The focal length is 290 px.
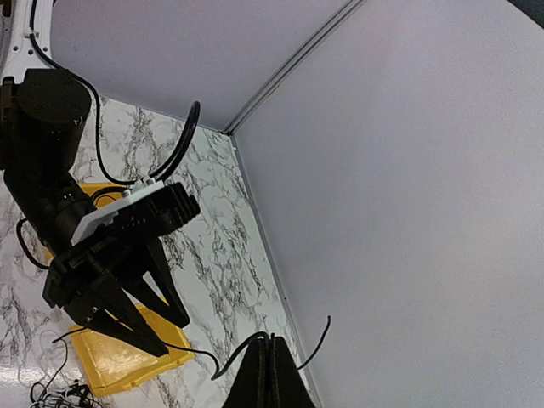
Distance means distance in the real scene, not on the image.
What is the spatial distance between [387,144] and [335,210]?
0.690 ft

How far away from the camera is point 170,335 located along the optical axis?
1.514 feet

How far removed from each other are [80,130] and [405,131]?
645mm

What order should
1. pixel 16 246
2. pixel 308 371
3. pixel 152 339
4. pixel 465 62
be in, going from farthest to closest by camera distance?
pixel 308 371 → pixel 465 62 → pixel 16 246 → pixel 152 339

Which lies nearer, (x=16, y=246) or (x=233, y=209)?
(x=16, y=246)

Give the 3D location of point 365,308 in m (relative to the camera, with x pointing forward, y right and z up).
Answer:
(0.621, 0.233, -0.248)

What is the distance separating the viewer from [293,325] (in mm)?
742

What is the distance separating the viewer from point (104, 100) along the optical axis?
0.723 m

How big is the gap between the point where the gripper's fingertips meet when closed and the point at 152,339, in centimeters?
14.0

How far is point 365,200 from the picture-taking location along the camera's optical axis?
2.194 feet

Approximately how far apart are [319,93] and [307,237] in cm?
42.2

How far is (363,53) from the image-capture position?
28.40 inches

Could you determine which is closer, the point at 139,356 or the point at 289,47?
the point at 139,356

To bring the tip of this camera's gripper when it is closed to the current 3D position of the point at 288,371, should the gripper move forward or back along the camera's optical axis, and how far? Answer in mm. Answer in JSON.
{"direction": "back", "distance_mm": 23}

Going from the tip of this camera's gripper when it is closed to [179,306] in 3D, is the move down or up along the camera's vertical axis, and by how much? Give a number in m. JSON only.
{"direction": "down", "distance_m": 0.034}

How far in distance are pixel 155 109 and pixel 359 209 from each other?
0.722 meters

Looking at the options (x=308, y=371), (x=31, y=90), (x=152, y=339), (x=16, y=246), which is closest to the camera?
(x=31, y=90)

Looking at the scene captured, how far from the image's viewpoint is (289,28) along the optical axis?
0.804 meters

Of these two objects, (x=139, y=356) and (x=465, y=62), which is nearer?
(x=139, y=356)

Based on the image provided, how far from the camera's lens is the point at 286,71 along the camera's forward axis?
92.3 centimetres

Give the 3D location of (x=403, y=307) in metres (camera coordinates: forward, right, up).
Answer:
(0.559, 0.299, -0.228)

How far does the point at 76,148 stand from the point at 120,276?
0.112m

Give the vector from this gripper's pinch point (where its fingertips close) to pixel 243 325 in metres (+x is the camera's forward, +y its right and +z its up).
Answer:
(0.545, -0.051, -0.234)

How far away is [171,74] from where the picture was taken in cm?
82.6

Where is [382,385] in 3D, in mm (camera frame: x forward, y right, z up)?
(545, 271, -422)

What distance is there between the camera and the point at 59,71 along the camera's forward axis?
0.163 m

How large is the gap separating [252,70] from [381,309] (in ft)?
2.643
